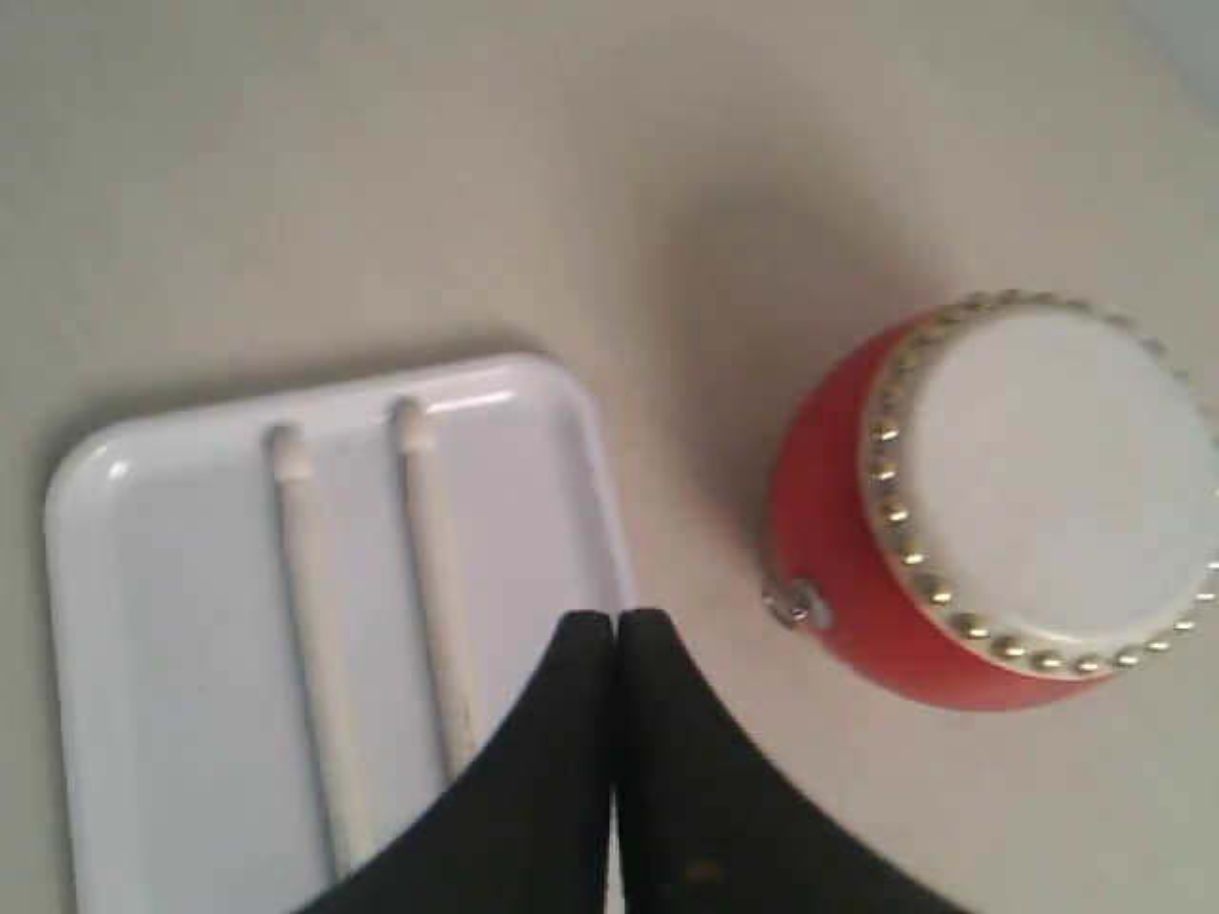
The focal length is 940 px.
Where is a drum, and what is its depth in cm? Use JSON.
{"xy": [839, 536], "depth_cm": 29.3}
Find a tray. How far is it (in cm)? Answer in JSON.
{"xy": [134, 724], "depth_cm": 31.5}
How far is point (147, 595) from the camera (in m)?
0.326
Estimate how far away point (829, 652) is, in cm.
33.8
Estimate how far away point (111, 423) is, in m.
0.342
